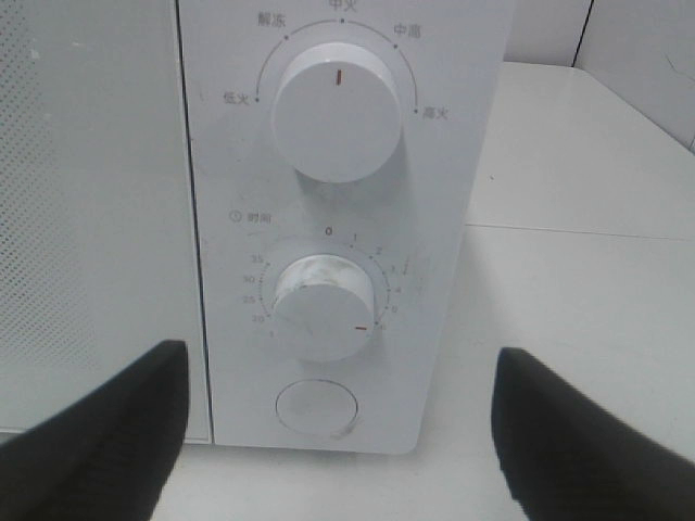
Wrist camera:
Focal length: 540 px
In the plane at right angles to the fingers, the tool must move to align with the power knob at pixel column 335, row 112 by 3 millimeters left and 52 millimeters up.
Measured from the fingertips, the timer knob at pixel column 323, row 307 is 65 millimeters away.
From where the picture was taken, the power knob at pixel column 335, row 112 is about 149 millimeters away.
